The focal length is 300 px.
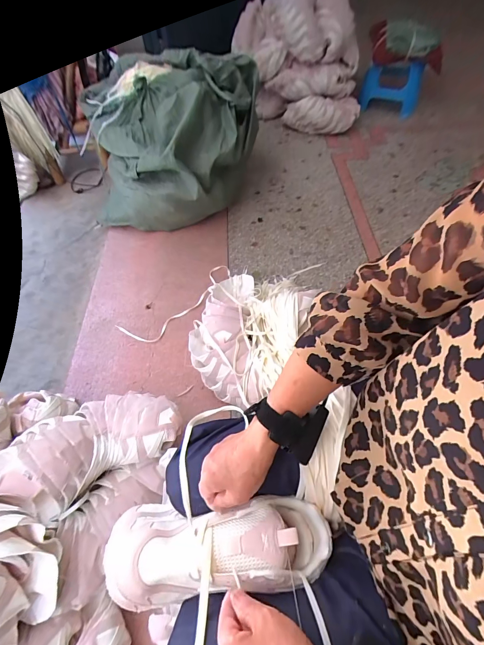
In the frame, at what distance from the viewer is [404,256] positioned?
25.2 centimetres

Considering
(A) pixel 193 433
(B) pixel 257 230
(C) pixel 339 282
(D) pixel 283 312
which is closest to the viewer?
(A) pixel 193 433

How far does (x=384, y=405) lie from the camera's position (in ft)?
0.976

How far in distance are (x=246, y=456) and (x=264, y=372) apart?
41.8 centimetres

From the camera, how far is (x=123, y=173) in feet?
3.592

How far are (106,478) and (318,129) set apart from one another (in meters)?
1.936

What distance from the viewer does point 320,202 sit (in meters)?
1.406

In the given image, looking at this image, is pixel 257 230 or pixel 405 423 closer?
pixel 405 423

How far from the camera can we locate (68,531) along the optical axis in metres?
0.602

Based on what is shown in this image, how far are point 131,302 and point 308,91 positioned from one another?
1.560 meters

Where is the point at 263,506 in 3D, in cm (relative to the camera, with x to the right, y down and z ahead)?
(2.6, 22.4, 37.1)

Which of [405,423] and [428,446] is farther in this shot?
[405,423]

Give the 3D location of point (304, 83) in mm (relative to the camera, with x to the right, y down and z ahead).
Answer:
(346, -1333, 1700)

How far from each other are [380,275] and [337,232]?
43.55 inches

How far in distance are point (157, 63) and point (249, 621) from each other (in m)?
1.500

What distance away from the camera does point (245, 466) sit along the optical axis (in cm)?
32.1

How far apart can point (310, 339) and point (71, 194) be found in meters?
1.602

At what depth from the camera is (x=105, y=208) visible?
4.125 ft

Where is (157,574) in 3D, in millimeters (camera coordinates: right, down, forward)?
(-94, 277, 336)

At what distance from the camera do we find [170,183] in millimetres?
1036

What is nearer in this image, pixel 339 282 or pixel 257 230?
pixel 339 282

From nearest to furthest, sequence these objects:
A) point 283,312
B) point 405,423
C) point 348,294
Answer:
point 405,423
point 348,294
point 283,312

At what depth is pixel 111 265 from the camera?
122.9 centimetres
